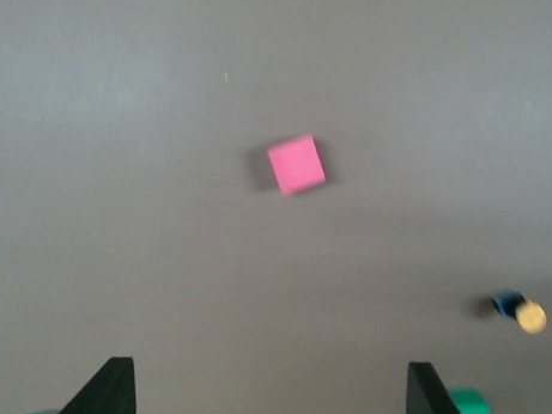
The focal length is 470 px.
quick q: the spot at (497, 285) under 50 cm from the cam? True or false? false
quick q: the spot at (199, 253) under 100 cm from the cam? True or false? true
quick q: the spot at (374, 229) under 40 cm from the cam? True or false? false
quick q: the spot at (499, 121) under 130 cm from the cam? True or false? true
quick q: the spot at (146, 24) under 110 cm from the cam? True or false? true
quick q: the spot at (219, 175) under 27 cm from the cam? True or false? false
